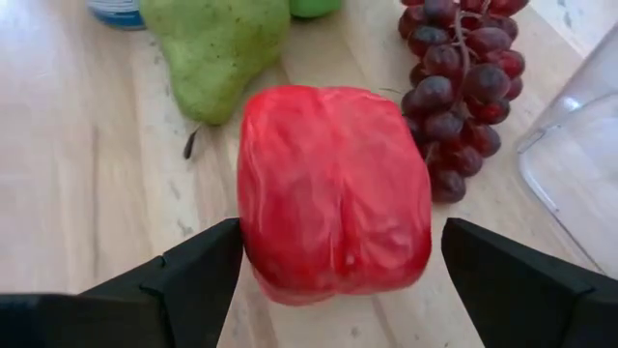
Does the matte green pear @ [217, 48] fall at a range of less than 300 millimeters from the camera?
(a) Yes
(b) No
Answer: a
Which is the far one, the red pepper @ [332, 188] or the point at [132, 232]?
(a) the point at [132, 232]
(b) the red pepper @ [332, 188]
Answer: a
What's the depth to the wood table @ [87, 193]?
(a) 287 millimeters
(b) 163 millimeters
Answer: b
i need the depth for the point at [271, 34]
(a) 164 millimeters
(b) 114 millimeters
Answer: a
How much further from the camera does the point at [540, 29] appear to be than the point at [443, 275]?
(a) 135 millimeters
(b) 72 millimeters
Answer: b
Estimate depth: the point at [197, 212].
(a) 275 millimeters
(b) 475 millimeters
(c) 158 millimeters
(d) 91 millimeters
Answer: c
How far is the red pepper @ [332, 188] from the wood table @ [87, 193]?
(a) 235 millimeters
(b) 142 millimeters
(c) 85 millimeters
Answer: b
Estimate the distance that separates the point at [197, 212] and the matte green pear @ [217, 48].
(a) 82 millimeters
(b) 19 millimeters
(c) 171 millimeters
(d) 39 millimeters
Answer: a
